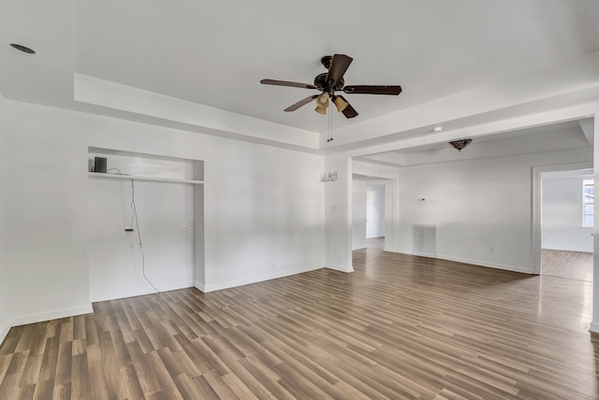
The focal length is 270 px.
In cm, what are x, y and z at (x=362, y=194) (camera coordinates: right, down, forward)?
(211, -17, 918)

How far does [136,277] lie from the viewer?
14.2 feet

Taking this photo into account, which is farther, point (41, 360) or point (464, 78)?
point (464, 78)

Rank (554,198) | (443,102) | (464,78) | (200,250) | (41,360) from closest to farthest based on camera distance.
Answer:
1. (41,360)
2. (464,78)
3. (443,102)
4. (200,250)
5. (554,198)

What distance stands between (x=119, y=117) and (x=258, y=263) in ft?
10.8

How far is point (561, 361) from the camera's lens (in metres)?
2.53

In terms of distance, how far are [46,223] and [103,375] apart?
2.19m

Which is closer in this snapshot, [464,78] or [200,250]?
[464,78]

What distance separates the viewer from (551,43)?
101 inches

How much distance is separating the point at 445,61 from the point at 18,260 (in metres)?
5.36

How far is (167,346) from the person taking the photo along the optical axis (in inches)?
111

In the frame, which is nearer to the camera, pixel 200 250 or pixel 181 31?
pixel 181 31

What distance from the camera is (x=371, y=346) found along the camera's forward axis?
2818 millimetres

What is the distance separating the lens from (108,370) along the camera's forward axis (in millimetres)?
2391

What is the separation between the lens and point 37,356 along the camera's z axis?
8.54ft

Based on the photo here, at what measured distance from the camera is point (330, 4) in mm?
2100

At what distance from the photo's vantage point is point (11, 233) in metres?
3.22

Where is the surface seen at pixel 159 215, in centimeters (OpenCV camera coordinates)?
(-233, 26, 457)

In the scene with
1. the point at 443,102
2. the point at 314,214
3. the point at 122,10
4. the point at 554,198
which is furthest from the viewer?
the point at 554,198

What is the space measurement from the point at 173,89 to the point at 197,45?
1203mm

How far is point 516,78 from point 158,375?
4.80 meters

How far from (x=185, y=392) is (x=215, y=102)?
3548 mm

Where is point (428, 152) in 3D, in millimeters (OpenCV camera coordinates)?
(3543, -1301, 7551)
